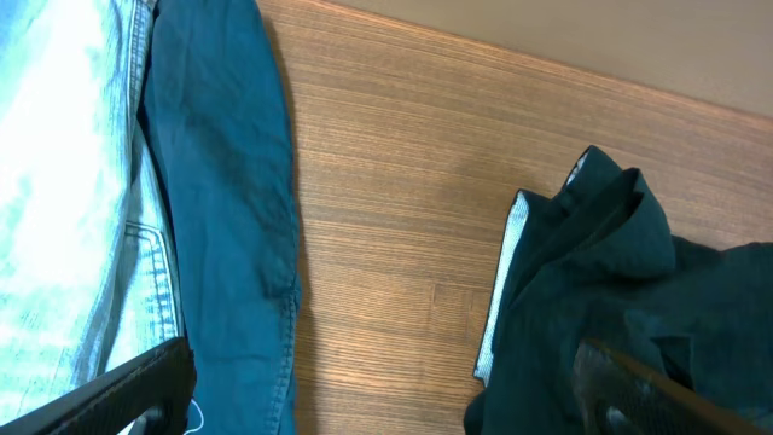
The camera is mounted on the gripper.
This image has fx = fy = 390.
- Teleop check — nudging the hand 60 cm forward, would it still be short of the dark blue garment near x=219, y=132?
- no
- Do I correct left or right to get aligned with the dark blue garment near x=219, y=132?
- left
